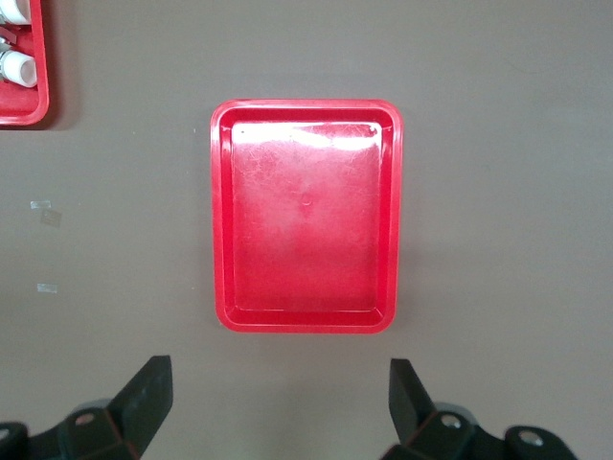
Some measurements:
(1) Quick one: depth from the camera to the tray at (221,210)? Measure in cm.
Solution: 52.5 centimeters.
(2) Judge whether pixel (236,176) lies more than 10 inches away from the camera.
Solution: Yep.
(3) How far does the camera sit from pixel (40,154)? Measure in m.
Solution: 0.549 meters.
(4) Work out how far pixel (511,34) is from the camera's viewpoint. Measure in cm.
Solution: 51.3 centimeters.
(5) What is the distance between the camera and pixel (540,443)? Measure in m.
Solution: 0.093 meters.
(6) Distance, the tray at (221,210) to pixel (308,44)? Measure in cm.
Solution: 26.4 centimeters.
